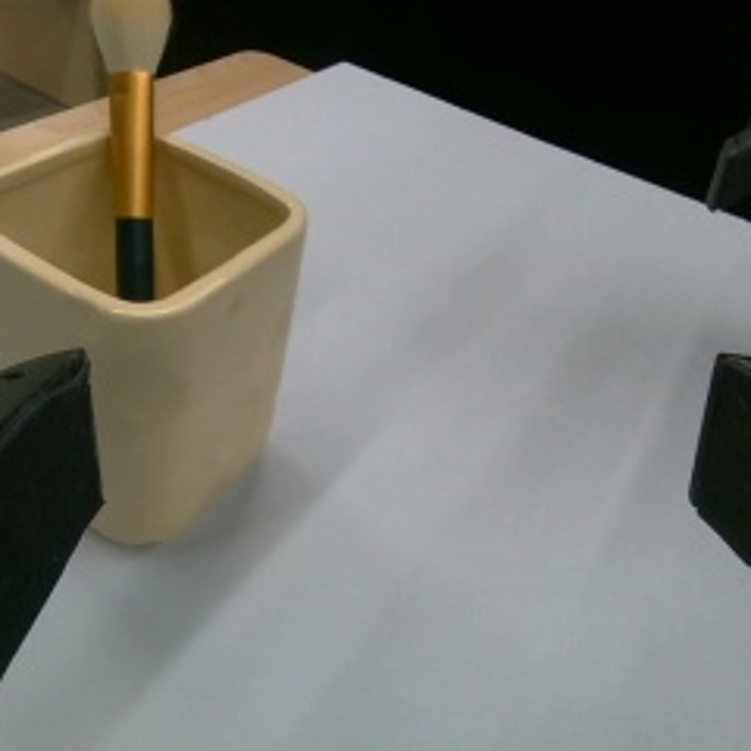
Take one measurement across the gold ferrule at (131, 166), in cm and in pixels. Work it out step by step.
Actual span ~ 4.5 cm
Endpoints: (131, 73), (131, 217)
Span in the image = 217 - 73 = 144 px
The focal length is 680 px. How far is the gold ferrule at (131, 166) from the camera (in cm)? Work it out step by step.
Depth = focal length * actual span / span in the image = 680 * 4.5 / 144 = 21.2 cm
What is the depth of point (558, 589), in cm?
25.9
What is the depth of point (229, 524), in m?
0.256
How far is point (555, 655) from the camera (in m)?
0.240
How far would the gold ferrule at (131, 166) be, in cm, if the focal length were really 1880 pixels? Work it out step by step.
Depth = focal length * actual span / span in the image = 1880 * 4.5 / 144 = 58.8 cm
